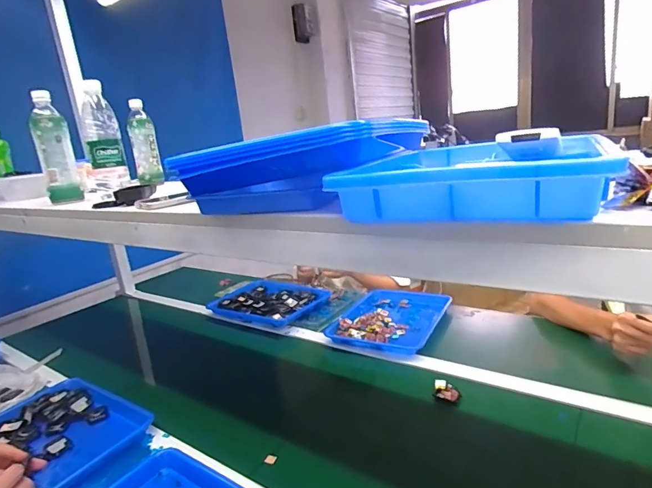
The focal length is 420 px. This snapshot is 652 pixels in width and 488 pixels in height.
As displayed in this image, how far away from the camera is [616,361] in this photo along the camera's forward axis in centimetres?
85.5

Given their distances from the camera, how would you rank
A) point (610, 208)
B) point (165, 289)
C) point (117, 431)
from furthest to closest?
point (165, 289)
point (117, 431)
point (610, 208)

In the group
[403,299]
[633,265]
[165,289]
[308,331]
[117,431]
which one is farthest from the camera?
[165,289]

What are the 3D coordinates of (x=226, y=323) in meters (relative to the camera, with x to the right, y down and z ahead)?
(-0.278, 0.225, 1.172)

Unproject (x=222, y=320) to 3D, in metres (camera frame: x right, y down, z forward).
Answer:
(-0.298, 0.220, 1.205)

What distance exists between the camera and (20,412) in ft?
2.65

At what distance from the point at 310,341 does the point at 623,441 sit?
0.63 metres

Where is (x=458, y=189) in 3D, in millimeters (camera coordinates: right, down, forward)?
(101, -41, 316)

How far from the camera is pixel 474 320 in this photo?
1052mm

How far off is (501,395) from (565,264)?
20.28 inches

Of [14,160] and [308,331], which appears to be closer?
[308,331]

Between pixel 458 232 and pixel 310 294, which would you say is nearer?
pixel 458 232

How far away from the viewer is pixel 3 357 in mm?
1101

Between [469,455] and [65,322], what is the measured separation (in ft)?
4.55

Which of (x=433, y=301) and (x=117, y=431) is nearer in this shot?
(x=117, y=431)

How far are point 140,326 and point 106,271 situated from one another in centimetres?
45.8

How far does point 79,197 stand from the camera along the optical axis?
0.88 m

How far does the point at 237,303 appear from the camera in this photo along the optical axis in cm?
122.4

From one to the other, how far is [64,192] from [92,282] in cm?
120.4

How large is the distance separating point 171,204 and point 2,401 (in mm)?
651

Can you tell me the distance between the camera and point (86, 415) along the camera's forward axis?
2.637 feet

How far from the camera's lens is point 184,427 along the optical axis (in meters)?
1.44

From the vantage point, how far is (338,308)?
119.7cm
